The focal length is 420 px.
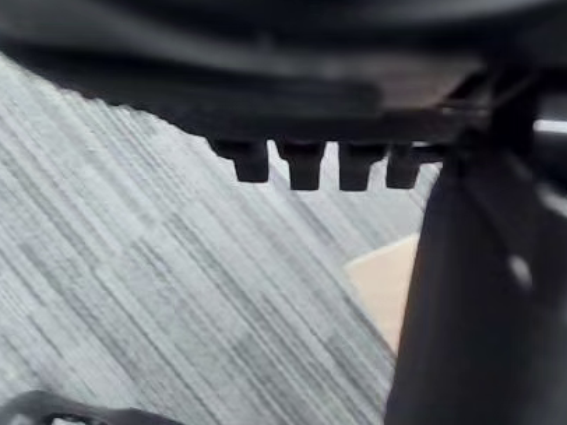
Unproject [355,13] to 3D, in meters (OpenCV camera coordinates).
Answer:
(0.008, -0.021, 0.043)

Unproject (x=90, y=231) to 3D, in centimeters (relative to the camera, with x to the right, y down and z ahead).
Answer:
(-19.8, 1.9, 45.6)

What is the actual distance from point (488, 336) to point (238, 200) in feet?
1.546

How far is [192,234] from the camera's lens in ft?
1.591

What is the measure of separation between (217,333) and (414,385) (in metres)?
0.426

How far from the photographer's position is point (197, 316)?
0.465 metres

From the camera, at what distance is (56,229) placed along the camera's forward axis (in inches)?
17.62

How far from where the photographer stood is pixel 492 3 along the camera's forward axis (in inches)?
1.61

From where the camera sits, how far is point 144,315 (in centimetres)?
45.1

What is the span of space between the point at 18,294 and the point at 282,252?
0.265 meters

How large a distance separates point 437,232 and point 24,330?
45.9 cm

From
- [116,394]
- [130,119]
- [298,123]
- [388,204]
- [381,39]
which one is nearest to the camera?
[381,39]

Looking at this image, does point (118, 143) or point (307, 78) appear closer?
point (307, 78)

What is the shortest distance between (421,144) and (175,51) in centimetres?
5.2

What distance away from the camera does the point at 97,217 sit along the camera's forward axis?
0.461m

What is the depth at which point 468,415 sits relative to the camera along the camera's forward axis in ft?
0.161

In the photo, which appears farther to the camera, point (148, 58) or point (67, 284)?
point (67, 284)

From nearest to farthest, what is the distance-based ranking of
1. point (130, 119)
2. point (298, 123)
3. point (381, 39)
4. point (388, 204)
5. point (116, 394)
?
point (381, 39), point (298, 123), point (116, 394), point (130, 119), point (388, 204)

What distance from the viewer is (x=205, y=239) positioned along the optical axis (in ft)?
1.599

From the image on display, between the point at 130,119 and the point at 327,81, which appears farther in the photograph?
the point at 130,119

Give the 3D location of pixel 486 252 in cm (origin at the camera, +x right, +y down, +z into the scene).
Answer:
(2.4, 0.5, 4.8)

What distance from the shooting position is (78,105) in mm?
483
